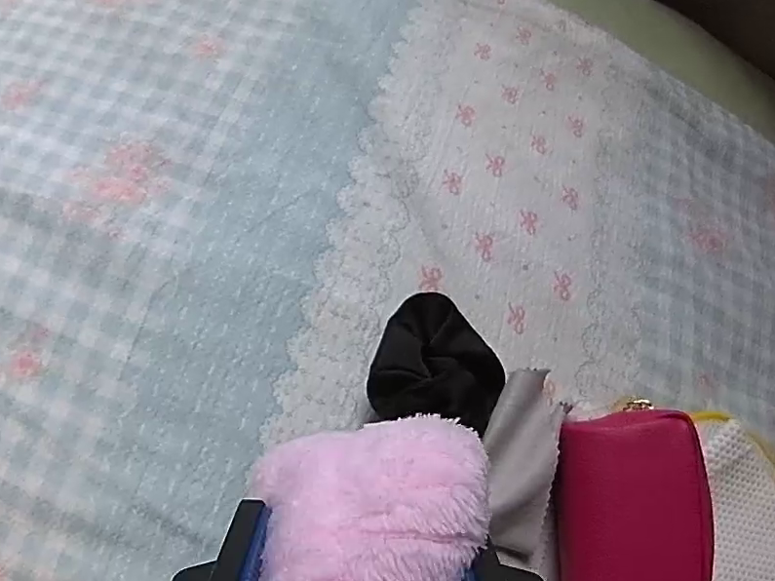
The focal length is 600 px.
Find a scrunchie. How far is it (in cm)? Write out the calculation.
Location: (439, 367)
Edge pixels: (375, 353), (504, 369)
Size in the image = sqrt((504 - 375)**2 + (369 - 353)**2) = 130 px
True size ~ 5.7 cm
Depth = focal length * true size / size in the image = 600 * 5.7 / 130 = 26.3 cm
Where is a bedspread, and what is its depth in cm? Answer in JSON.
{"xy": [19, 182], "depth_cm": 27.1}
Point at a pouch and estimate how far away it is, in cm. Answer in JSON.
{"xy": [634, 523], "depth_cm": 23.5}
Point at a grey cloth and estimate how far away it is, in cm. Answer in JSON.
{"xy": [522, 445], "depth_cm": 25.3}
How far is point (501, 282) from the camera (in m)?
0.304
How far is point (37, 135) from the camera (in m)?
0.283
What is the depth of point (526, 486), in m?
0.249
